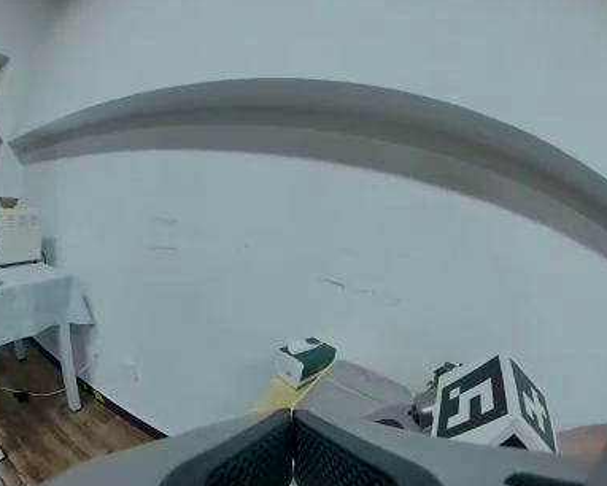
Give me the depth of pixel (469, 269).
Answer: Estimated at 60.8 cm.
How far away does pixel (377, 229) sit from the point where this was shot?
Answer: The depth is 66.2 cm.
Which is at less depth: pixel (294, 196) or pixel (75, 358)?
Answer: Pixel (294, 196) is closer.
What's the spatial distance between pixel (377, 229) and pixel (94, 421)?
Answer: Best guess: 154.2 cm.
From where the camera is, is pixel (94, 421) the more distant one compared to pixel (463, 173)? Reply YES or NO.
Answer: YES
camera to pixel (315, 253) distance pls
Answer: Maybe 69.1 cm.
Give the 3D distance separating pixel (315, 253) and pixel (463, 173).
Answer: roughly 47.8 cm
